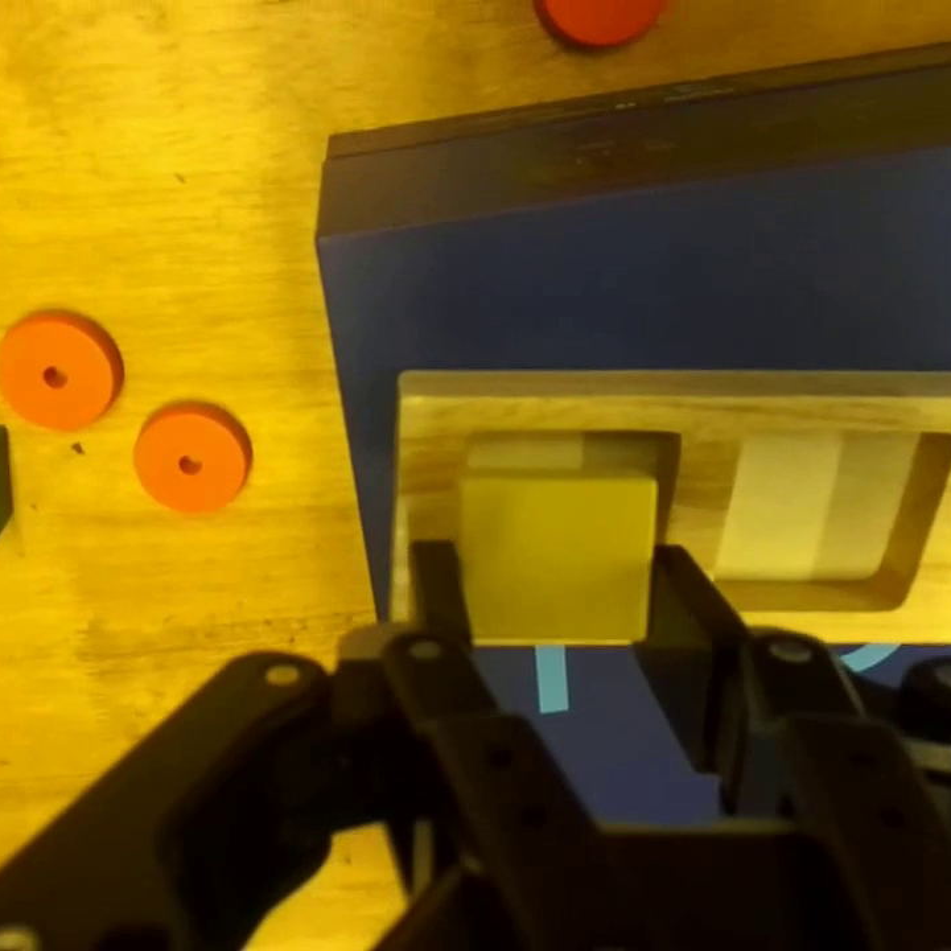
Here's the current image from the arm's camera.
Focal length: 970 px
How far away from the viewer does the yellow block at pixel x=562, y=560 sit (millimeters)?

158 millimeters.

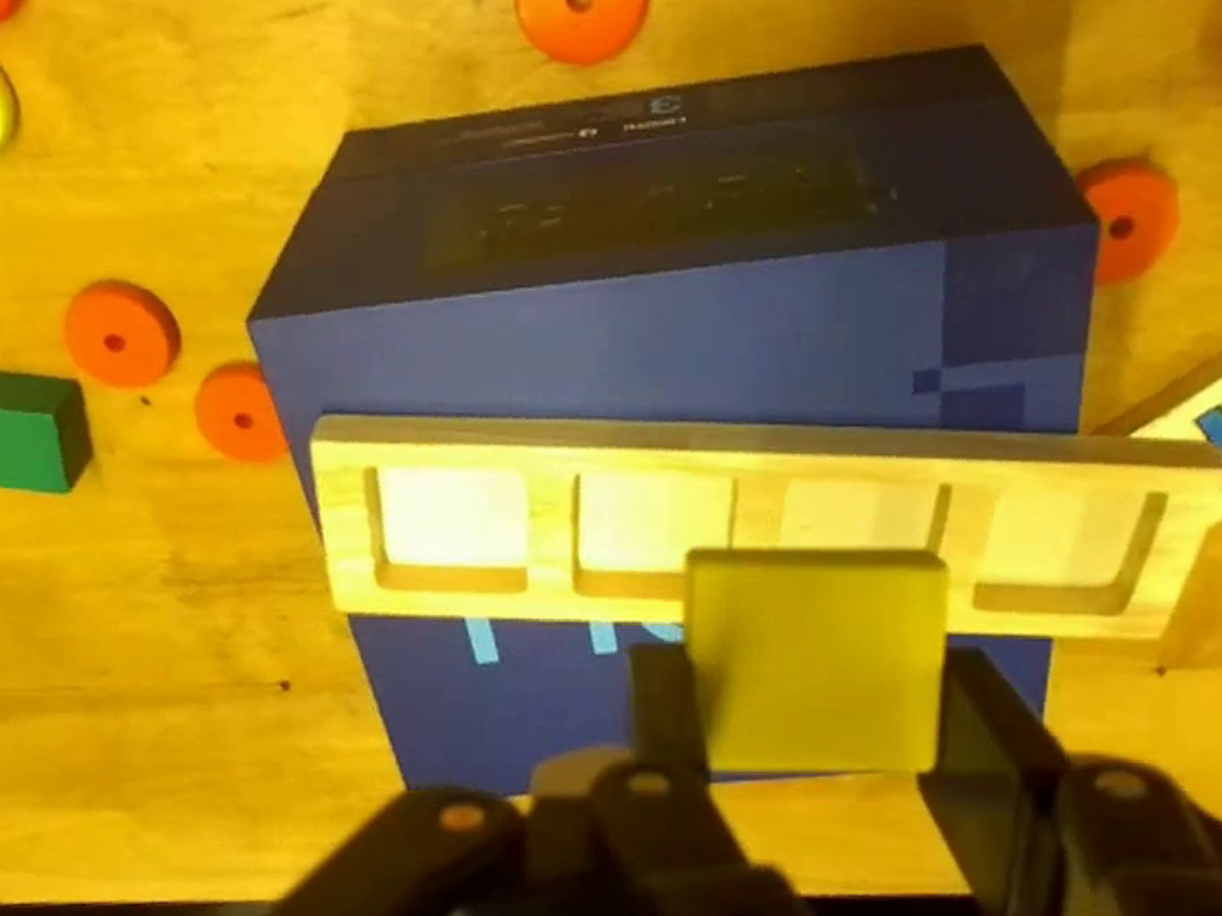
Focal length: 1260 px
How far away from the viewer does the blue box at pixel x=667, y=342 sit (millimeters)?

290 millimeters.

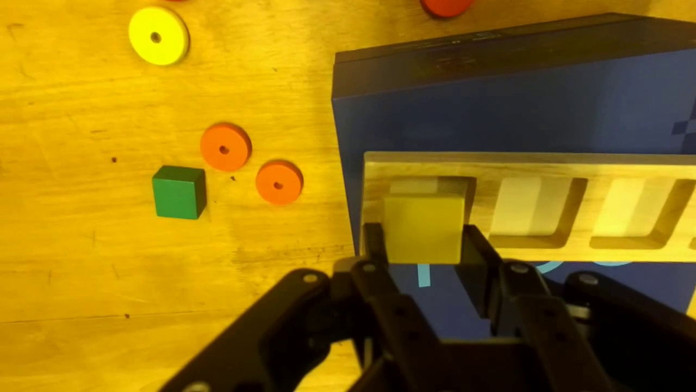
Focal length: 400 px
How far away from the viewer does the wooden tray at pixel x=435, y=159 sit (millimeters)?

177 millimeters.

